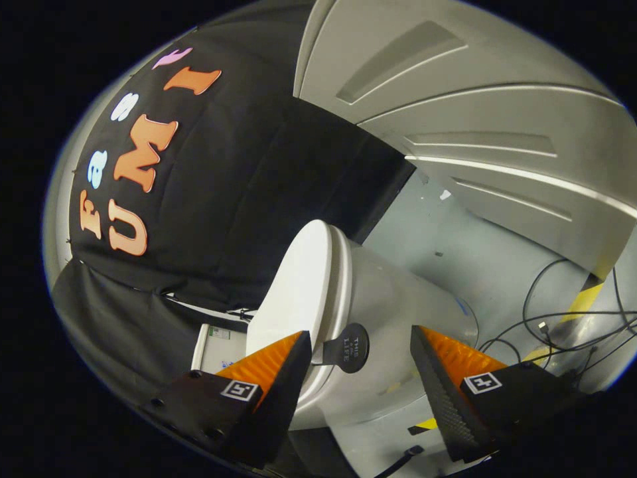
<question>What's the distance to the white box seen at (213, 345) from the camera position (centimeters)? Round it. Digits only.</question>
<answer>52</answer>
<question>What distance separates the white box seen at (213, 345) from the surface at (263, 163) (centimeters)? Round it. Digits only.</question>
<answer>77</answer>
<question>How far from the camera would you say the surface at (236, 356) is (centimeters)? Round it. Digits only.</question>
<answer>52</answer>
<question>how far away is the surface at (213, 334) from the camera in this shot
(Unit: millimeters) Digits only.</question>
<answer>558</answer>
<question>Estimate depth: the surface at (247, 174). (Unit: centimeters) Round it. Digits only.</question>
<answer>81</answer>
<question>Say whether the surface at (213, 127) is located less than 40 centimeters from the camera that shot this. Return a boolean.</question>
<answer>False</answer>
